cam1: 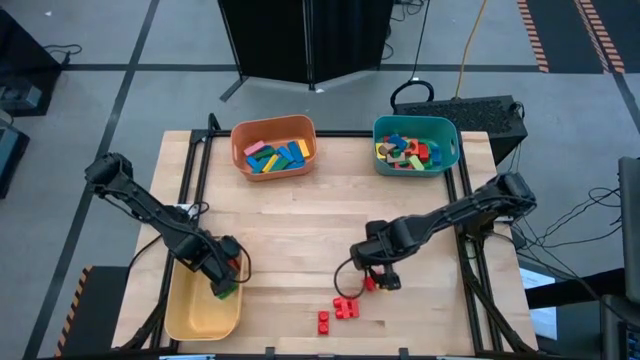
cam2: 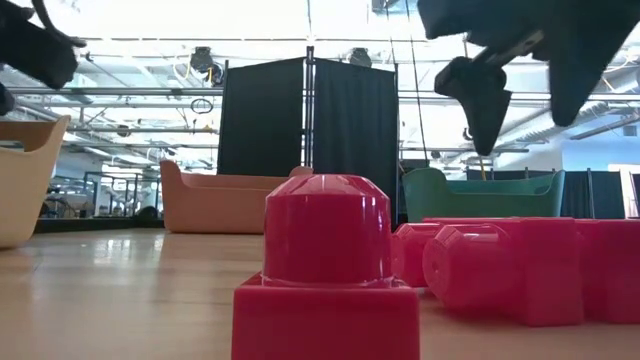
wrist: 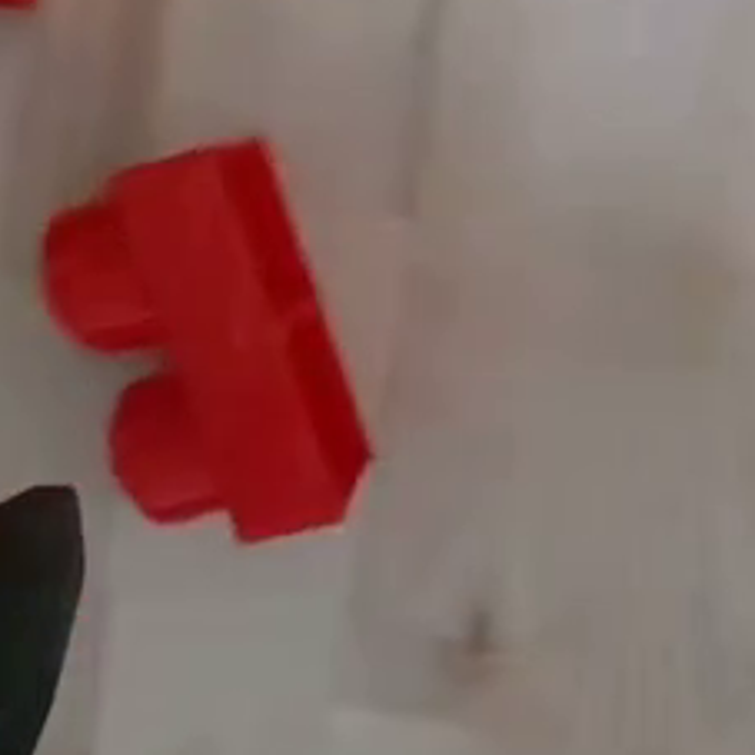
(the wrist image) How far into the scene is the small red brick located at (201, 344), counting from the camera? 16.9cm
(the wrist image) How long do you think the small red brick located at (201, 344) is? 6.2cm
